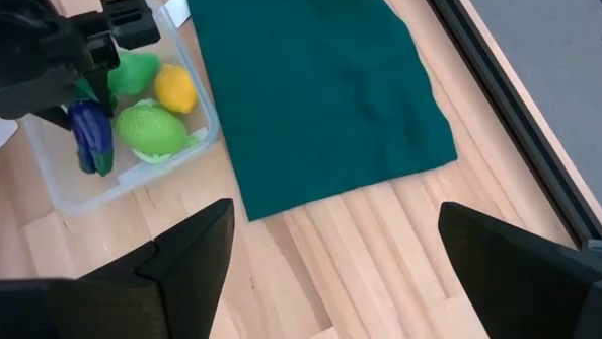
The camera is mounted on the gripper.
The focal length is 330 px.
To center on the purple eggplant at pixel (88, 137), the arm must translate left.
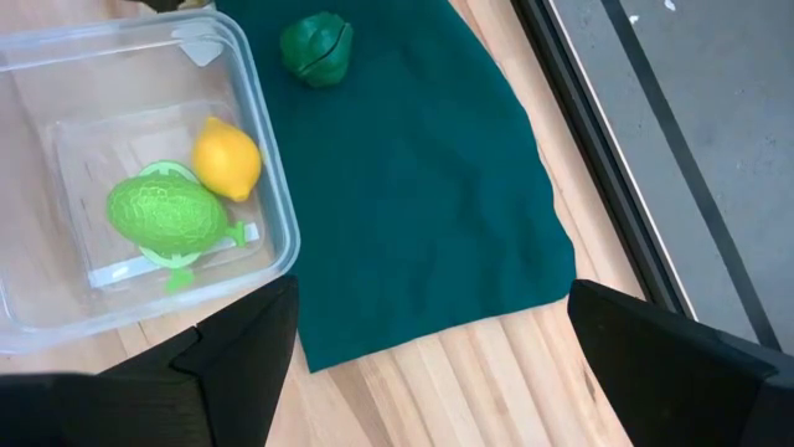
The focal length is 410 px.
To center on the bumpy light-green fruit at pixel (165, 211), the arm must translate left.
